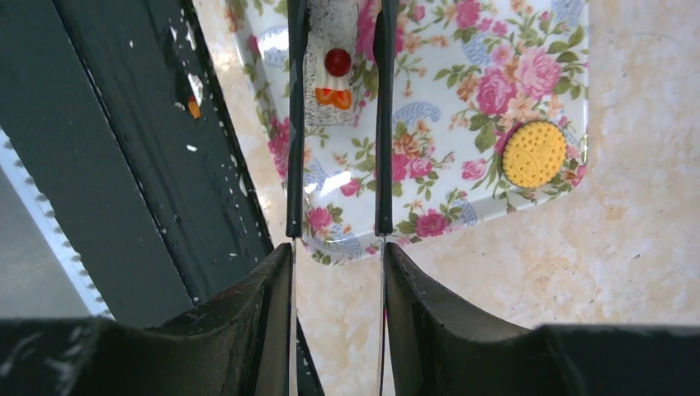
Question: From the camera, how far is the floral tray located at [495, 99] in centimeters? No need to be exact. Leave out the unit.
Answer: 24

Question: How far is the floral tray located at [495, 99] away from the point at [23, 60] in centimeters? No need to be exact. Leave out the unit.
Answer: 28

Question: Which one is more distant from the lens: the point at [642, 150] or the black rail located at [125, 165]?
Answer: point at [642, 150]

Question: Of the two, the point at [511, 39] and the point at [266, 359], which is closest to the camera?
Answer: point at [266, 359]

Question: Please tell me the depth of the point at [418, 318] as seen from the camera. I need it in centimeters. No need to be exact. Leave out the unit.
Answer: 8

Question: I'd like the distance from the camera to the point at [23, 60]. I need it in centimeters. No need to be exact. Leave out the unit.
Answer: 19

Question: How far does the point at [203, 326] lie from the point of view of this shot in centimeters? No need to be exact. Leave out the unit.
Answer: 7

